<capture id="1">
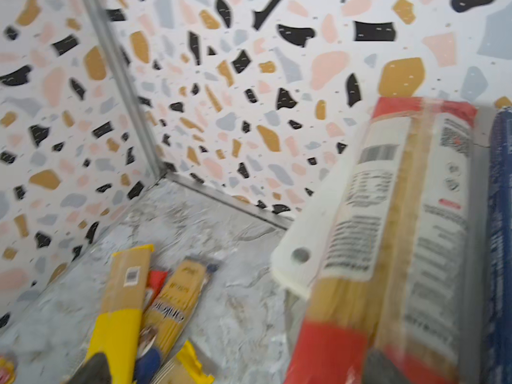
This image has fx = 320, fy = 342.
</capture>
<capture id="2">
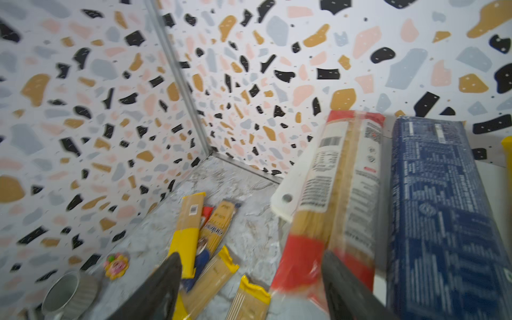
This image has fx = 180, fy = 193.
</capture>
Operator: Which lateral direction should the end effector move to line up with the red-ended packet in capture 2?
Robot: Right.
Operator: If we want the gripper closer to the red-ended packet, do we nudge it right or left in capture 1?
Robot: Right.
